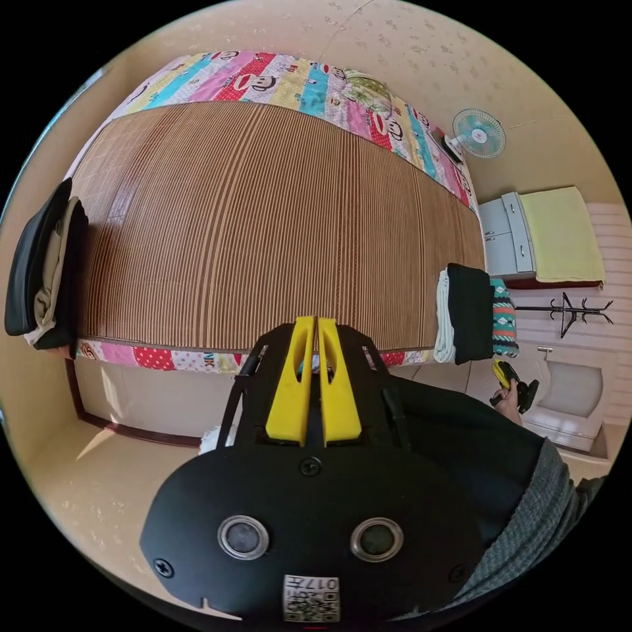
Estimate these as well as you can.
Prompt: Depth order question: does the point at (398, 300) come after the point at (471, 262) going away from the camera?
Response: no

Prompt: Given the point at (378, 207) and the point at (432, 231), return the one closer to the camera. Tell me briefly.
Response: Going with the point at (378, 207).

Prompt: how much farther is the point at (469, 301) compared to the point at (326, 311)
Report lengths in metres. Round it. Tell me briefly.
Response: Something like 0.12 m.

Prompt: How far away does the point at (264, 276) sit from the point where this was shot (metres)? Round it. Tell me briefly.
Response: Looks like 0.36 m.

